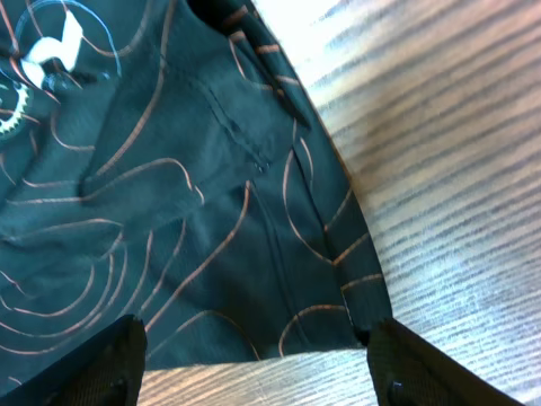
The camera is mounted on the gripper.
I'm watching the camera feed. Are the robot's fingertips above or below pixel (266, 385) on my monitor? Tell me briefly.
The robot's fingertips appear above pixel (266, 385) in the picture.
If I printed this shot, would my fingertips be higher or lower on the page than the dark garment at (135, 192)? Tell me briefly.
In the shot, the fingertips appear lower than the dark garment at (135, 192).
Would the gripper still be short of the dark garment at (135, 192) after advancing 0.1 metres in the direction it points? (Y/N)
N
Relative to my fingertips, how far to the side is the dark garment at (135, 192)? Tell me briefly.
Taken left-right from the claw, the dark garment at (135, 192) is located 4.7 centimetres left.
